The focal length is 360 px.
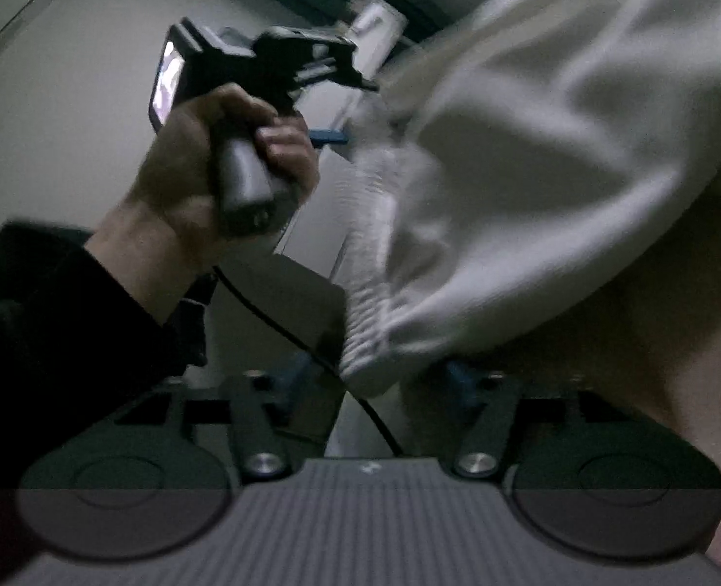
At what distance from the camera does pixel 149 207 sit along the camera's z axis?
0.658 feet

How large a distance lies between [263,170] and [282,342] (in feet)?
4.36

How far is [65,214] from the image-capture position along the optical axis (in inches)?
54.28

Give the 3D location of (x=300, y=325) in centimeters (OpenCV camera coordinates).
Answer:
(-25.0, 13.6, 149.9)

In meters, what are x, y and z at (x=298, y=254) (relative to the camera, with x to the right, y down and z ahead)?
(-0.195, -0.120, 1.130)

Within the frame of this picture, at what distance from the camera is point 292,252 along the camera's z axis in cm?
112.3

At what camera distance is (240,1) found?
1410 millimetres

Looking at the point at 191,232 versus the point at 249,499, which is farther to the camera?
the point at 191,232

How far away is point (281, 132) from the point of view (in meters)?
0.22

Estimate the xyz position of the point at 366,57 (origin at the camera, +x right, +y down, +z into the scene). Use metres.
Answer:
(0.017, -0.986, 1.296)

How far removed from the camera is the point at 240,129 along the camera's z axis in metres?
0.21

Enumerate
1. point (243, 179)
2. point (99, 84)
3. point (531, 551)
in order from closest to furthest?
1. point (531, 551)
2. point (243, 179)
3. point (99, 84)

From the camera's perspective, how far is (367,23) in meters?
1.31

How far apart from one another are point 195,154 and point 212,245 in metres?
0.06

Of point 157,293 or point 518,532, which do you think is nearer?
point 518,532

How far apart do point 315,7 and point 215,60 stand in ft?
5.79

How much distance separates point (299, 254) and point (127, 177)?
1132mm

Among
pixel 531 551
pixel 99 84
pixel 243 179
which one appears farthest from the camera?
pixel 99 84

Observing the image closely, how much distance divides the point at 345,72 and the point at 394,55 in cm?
149.0

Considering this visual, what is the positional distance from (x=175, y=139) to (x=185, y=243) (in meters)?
0.07

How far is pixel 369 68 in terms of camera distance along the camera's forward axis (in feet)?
4.26

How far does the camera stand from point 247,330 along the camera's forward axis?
143.1 cm
